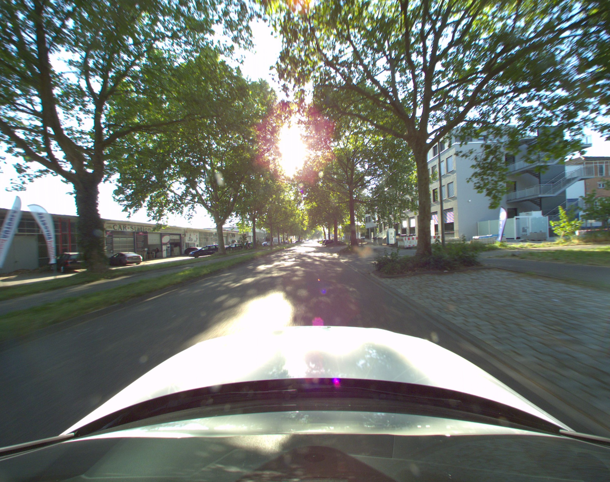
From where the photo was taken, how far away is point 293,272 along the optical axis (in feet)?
35.0

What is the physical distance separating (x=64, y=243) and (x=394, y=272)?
102 feet

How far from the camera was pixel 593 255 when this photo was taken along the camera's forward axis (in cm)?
897

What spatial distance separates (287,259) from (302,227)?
59489 millimetres

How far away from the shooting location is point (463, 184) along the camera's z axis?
91.2 ft

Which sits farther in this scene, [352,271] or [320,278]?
[352,271]

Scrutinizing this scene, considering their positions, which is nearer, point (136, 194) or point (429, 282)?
point (429, 282)

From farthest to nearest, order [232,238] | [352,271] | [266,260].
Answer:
[232,238], [266,260], [352,271]

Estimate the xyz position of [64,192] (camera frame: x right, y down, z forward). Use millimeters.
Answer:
(-13223, -2537, 12345)

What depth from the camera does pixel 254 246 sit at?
40116 millimetres

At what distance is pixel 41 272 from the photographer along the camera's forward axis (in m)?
19.0

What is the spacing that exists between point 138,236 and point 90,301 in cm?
3224

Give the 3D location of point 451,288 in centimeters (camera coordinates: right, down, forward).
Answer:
(390, 131, 624)

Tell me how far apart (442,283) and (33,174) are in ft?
65.6

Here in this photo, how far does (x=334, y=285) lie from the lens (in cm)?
756

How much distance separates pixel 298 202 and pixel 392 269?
1476 inches

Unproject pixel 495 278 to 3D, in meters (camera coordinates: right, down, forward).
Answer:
(5.71, 1.17, 6.99)

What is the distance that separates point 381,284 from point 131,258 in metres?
28.3

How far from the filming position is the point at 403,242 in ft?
76.1

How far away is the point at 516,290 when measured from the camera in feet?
18.4

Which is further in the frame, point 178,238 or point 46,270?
point 178,238

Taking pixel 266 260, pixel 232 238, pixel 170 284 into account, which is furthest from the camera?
pixel 232 238

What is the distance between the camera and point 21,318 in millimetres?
4390
